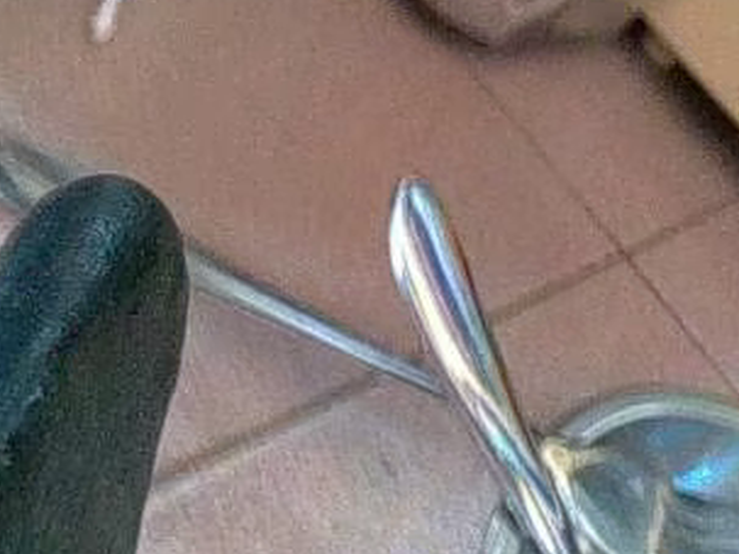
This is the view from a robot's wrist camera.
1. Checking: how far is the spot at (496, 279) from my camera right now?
approximately 10.0 in
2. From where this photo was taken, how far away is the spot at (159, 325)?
approximately 3.6 in
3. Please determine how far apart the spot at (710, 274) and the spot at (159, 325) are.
approximately 10.1 in
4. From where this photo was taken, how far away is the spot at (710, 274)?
approximately 12.3 in
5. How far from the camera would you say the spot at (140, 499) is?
approximately 3.5 in
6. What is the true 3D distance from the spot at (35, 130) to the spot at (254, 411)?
approximately 2.8 in
